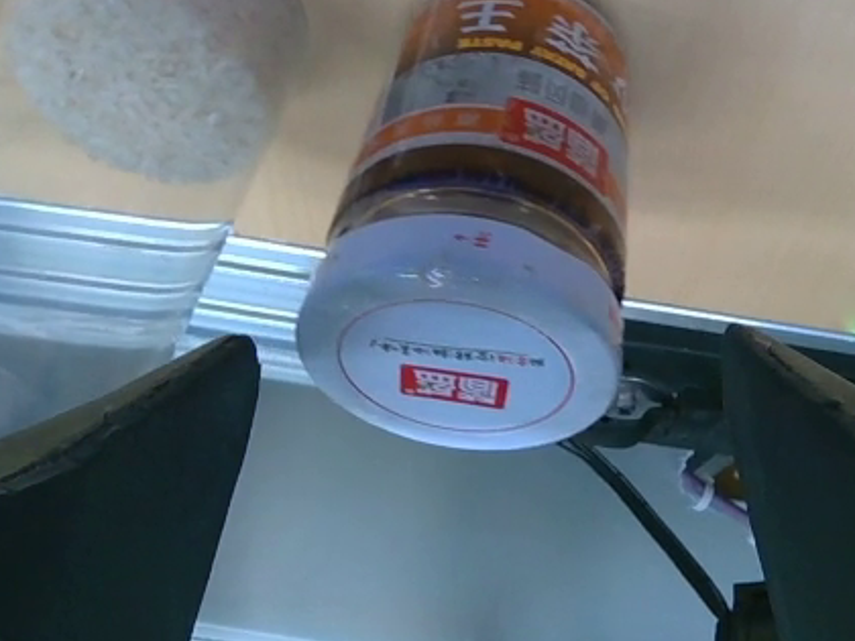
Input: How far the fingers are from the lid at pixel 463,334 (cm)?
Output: 1.0 centimeters
